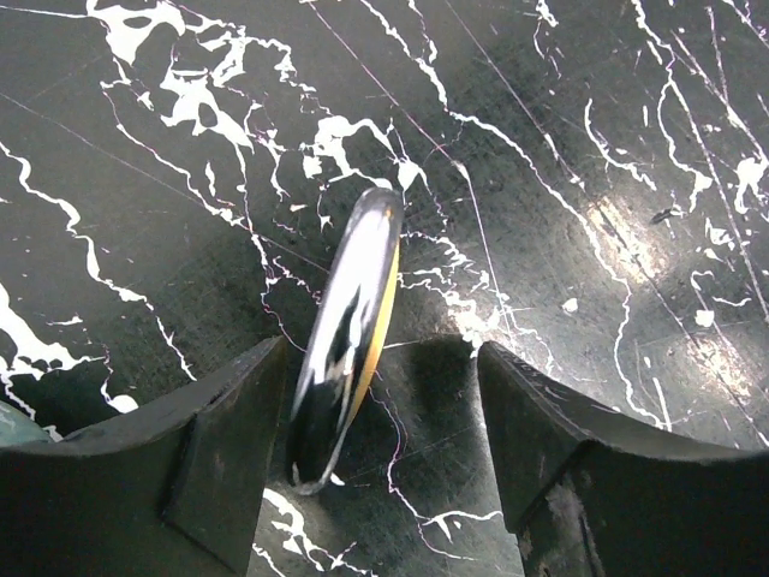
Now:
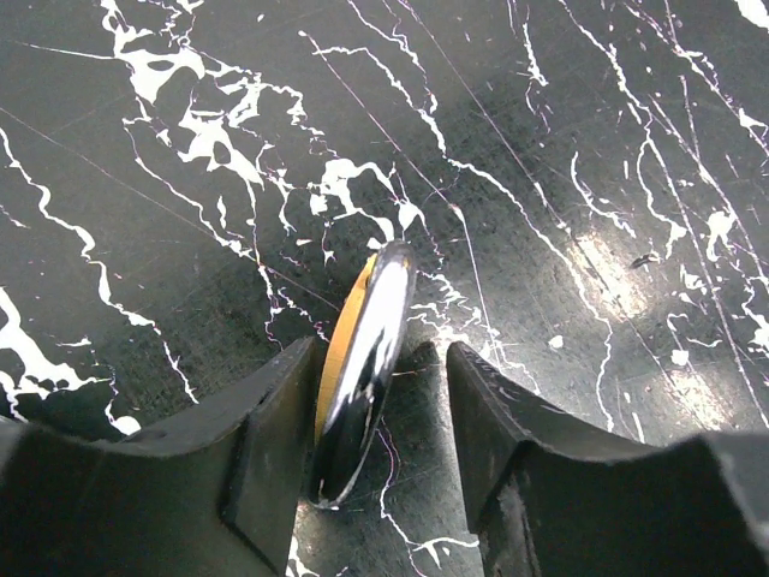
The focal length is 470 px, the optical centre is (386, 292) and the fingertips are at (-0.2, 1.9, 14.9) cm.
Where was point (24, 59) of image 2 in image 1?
out of view
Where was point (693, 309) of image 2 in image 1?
[720, 266]
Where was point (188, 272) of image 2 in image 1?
[178, 243]
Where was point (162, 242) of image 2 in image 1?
[150, 213]
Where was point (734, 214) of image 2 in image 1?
[766, 160]
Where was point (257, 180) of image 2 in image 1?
[246, 143]
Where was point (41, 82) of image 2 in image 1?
[12, 45]
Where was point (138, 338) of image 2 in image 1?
[130, 314]
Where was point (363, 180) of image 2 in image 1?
[359, 139]
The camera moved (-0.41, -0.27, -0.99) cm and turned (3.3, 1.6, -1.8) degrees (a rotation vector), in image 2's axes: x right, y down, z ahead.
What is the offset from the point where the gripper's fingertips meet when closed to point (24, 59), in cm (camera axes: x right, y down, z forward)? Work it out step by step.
In image 1: out of view, so can't triangulate
Depth by eye ≈ 17.7 cm
Right of the camera ≈ -13.8 cm
Down from the camera ≈ -8.9 cm
From the fingertips = (right, down, depth) - fingertips = (-13.8, -8.9, 17.7) - (-0.2, 1.9, 14.9) = (-13.6, -10.8, 2.8) cm
Between the fingers? no
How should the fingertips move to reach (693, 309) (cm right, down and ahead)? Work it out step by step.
In image 1: (720, 266)
Lens distortion: small
Corrected for the turn = (720, 266) rotated by (-3.3, -1.6, 1.8) degrees = (701, 303)
Shift in x = 701 - 693 = 8 px, too small to triangulate
Depth by eye ≈ 18.1 cm
Right of the camera ≈ 12.0 cm
Down from the camera ≈ 0.6 cm
From the fingertips = (right, down, depth) - fingertips = (12.0, 0.6, 18.1) - (-0.2, 1.9, 14.9) = (12.2, -1.3, 3.2) cm
Between the fingers? no
